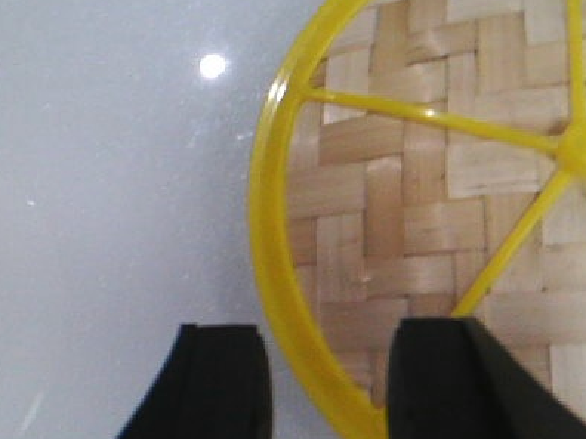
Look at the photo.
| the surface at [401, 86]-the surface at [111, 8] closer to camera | the surface at [401, 86] |
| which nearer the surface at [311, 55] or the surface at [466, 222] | the surface at [466, 222] |
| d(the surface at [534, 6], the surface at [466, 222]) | 8.0cm |
